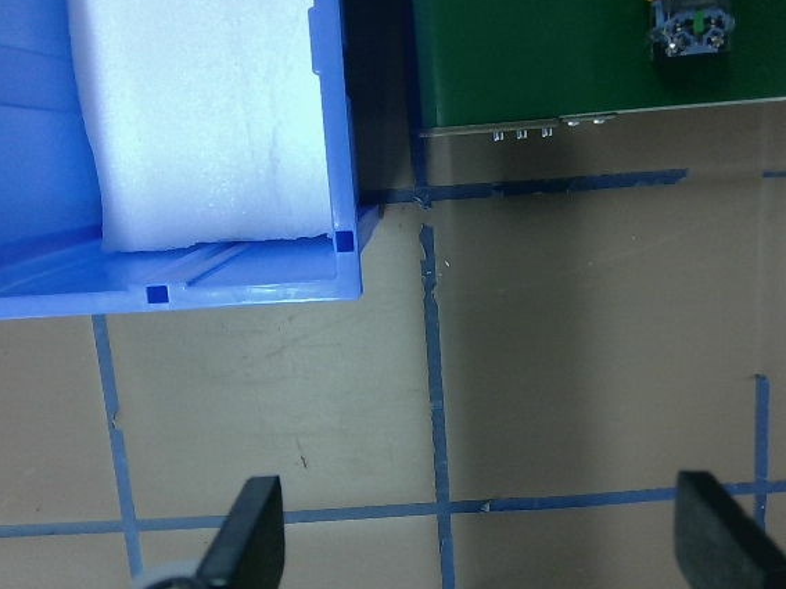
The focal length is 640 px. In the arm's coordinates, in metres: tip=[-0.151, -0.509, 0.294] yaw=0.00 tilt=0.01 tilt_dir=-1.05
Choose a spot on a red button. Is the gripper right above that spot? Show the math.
Red button: at (686, 7)
Going straight down, the gripper lands at: (442, 287)
Offset right in the image ≈ 0.130 m
Offset up in the image ≈ 0.164 m
Image right, in the arm's axes = (cos(yaw), sin(yaw)) = (cos(0.00), sin(0.00)) = (1.000, 0.000)
Image up, in the arm's axes = (-sin(yaw), cos(yaw)) = (0.000, 1.000)
Move = offset right × image right + offset up × image up = 0.130 × (1.000, 0.000) + 0.164 × (0.000, 1.000) = (0.130, 0.164) m
Goal = tip + move = (-0.151, -0.509) + (0.130, 0.164) = (-0.021, -0.345) m
Distance to move = √(0.130² + 0.164²) = 0.209 m
Lined up (within 0.02 m)? 0.209 ≥ 0.02, so no
